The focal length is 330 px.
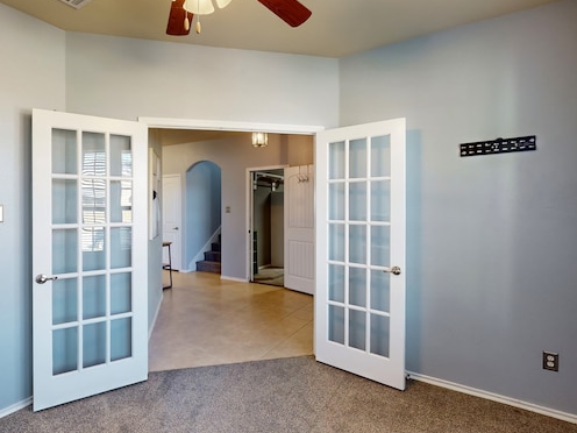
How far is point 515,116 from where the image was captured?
2368 mm

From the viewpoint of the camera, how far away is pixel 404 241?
256 centimetres

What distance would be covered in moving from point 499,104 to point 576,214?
872 millimetres

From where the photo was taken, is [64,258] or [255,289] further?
[255,289]

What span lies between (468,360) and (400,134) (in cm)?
174

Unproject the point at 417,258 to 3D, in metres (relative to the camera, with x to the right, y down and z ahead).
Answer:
(1.02, 0.33, 2.73)

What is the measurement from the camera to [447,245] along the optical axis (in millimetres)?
2621

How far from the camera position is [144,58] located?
2593 millimetres

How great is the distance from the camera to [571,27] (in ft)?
7.25

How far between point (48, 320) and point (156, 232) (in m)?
2.08

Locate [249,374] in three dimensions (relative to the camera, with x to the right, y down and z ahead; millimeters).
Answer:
(-328, 1286, 2754)

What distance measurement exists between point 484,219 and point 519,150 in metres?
0.52

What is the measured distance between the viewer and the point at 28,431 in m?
1.99

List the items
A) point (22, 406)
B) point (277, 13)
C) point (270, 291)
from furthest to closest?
point (270, 291), point (22, 406), point (277, 13)

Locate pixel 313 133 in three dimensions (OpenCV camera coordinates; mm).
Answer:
(217, -754, 3000)

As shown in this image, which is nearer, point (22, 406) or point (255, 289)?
point (22, 406)

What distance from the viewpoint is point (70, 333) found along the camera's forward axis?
238 cm

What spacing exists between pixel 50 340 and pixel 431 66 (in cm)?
343

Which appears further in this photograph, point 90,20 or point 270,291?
point 270,291

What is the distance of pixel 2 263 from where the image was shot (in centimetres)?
210

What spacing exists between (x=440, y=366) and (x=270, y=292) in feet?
10.1

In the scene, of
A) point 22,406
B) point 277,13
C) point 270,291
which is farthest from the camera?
point 270,291

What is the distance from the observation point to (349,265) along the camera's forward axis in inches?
111
